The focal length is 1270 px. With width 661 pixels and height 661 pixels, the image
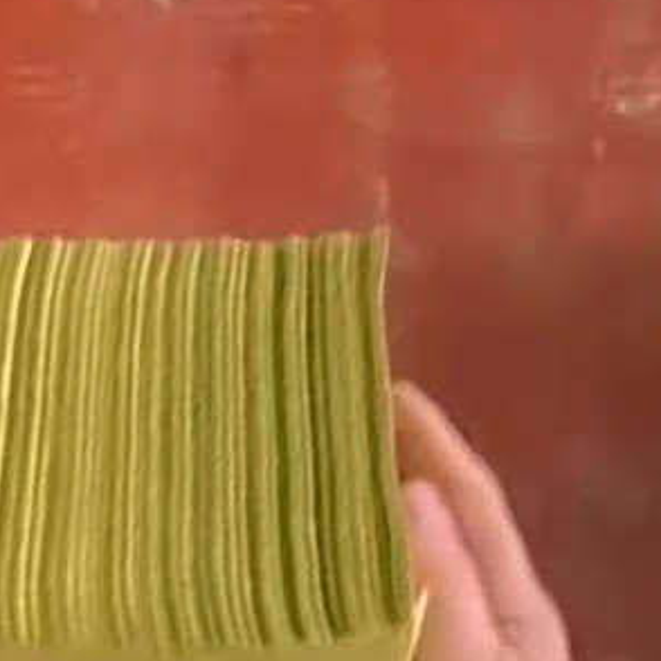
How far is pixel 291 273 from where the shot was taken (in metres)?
0.366

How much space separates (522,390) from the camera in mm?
524

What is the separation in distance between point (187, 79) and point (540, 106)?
170mm

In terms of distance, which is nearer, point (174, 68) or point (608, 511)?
point (608, 511)

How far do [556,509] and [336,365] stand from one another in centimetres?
17.9

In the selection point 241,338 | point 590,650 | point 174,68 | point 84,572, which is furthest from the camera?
point 174,68

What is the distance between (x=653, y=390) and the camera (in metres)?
0.522

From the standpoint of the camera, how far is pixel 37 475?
0.334 m

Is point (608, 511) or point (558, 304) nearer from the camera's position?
point (608, 511)

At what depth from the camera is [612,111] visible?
606 millimetres

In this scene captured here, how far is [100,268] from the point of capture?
36.6 centimetres

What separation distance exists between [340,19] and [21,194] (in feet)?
0.601

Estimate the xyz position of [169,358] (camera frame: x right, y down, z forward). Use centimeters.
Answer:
(-4.5, 0.8, 35.2)

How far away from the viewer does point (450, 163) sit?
590 mm

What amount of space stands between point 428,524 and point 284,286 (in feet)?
0.271

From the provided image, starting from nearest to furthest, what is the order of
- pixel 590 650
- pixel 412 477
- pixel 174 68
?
pixel 412 477 → pixel 590 650 → pixel 174 68

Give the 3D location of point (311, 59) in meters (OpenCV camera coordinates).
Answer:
(-0.009, -0.133, 0.616)

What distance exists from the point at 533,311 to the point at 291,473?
236 millimetres

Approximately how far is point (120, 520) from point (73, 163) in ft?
0.964

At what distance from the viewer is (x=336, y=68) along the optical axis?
0.614 m

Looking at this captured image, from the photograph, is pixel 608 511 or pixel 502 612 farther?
pixel 608 511

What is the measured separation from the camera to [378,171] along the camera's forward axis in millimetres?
584

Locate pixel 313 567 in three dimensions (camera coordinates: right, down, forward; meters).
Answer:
(-0.004, 0.058, 0.322)
